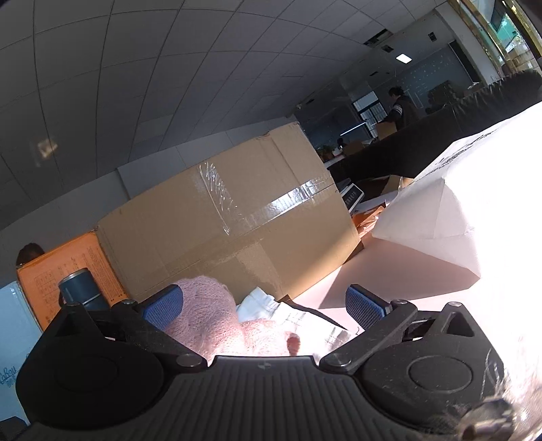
> How long would a straight line from pixel x=465, y=168 to pixel x=392, y=266 be?
1: 0.19 meters
2: 0.09 meters
3: 0.04 meters
1: 0.19 meters
> How long would a straight line from pixel x=125, y=81 to pixel x=382, y=97 be?
1: 5.73 meters
2: 41.82 meters
3: 21.56 meters
4: 11.12 meters
1: 5.73 meters
> How long would a straight line from pixel x=235, y=329 to pixel x=54, y=161 be?
1: 5.24 meters
2: 3.37 meters
3: 2.16 meters
4: 1.39 meters
2: 3.37 meters
> Which one is farther, camera-wise: pixel x=272, y=12 or pixel x=392, y=266?
1: pixel x=392, y=266
2: pixel x=272, y=12
2: pixel x=272, y=12
